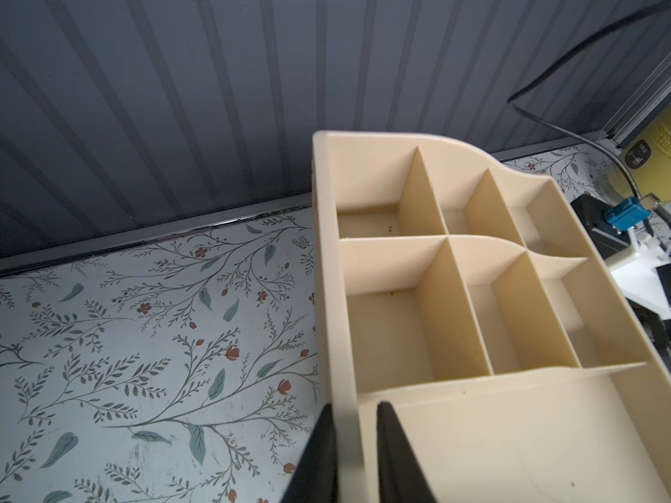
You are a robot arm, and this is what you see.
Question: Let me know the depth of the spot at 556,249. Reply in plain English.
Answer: Depth: 19.1 centimeters.

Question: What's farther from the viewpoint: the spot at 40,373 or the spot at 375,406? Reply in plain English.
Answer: The spot at 40,373 is the more distant one.

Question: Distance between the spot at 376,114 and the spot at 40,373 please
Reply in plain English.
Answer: The distance is about 50.4 centimeters.

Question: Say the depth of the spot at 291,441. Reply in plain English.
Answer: About 32.6 centimeters from the camera.

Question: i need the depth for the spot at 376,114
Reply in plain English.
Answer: It's roughly 43.7 centimeters from the lens.

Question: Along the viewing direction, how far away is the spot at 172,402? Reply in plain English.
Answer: The camera is 34.2 centimeters from the spot at 172,402.

